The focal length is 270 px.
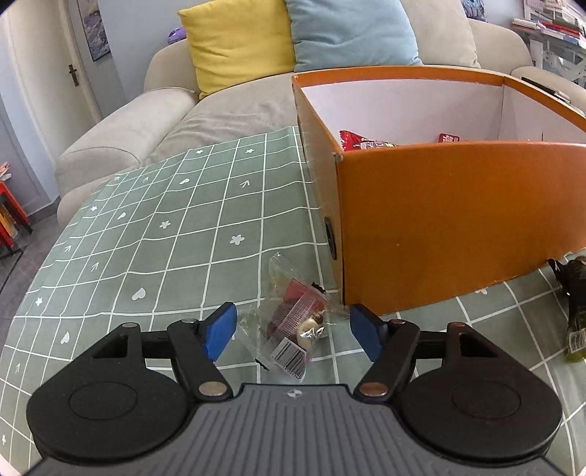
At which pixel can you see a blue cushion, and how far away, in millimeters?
(351, 33), 687 millimeters

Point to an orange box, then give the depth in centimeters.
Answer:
[439, 219], 11.2 centimeters

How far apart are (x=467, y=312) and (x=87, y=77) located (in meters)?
3.047

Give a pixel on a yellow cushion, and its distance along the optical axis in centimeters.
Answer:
(234, 40), 75.2 centimeters

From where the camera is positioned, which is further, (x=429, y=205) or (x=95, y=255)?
(x=95, y=255)

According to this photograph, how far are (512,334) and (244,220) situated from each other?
253mm

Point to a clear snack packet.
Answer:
(293, 322)

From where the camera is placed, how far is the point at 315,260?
0.215m

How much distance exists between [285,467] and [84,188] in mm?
720

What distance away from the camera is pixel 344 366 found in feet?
0.492

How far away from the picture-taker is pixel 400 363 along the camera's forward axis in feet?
0.229

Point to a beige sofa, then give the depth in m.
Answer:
(164, 121), 0.668 m

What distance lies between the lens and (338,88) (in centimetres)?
25.3

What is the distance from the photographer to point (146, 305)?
20.8cm

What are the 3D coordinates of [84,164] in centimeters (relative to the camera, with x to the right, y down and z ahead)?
(-51.7, -19.8, 50.8)

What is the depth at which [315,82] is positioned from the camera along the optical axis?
24.7cm

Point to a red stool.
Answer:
(14, 204)

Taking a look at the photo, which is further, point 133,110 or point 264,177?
point 133,110

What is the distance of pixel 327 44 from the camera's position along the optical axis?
71.5 centimetres

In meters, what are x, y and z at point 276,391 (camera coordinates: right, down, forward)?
(-0.004, 0.036, 0.060)

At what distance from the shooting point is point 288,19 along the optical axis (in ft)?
2.353

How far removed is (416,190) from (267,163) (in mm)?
276

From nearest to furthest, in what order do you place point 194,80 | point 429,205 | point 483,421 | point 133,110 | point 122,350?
point 483,421 < point 122,350 < point 429,205 < point 133,110 < point 194,80
